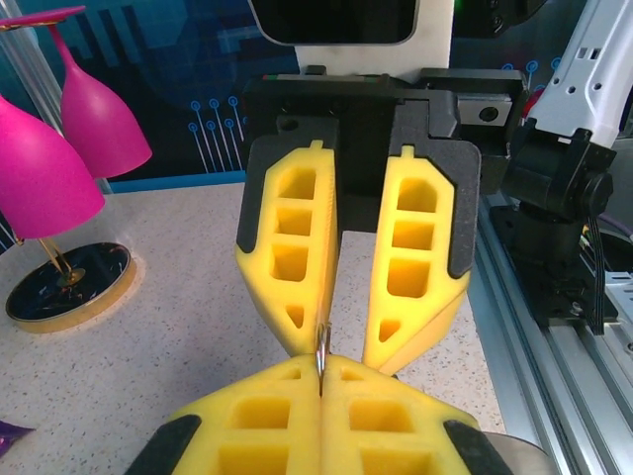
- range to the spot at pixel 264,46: 629 millimetres
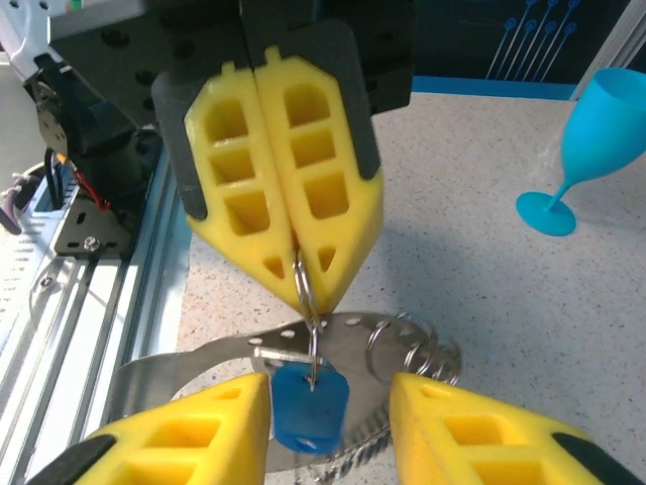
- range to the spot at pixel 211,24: 104 millimetres
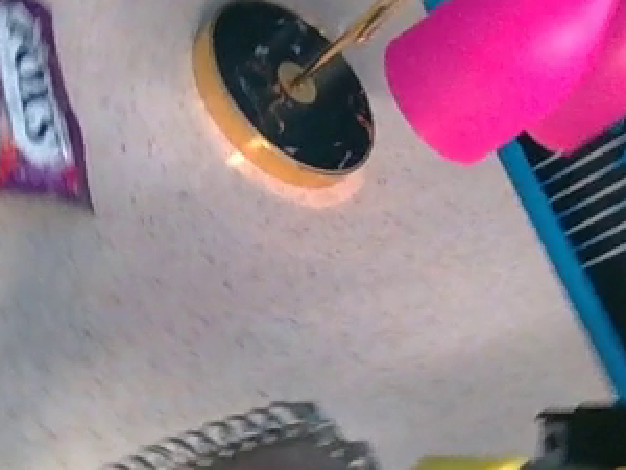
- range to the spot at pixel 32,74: 423 millimetres
